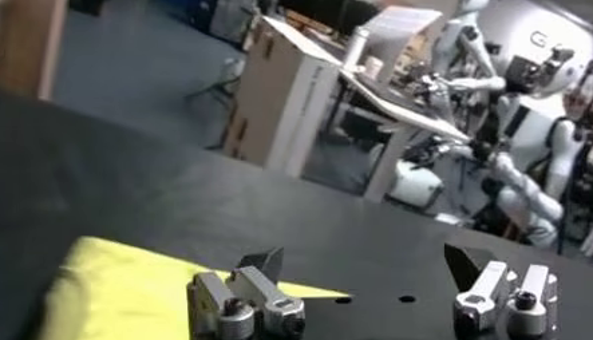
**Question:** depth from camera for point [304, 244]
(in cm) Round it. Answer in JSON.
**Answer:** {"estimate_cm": 48}

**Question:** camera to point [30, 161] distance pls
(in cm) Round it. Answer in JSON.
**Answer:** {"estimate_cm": 43}

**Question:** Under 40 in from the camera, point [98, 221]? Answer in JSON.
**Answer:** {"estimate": true}

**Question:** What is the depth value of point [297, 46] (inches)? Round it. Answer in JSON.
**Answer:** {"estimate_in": 51}

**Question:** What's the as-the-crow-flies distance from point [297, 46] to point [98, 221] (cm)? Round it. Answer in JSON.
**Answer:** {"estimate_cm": 100}

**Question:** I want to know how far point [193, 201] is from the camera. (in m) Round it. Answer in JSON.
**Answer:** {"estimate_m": 0.47}

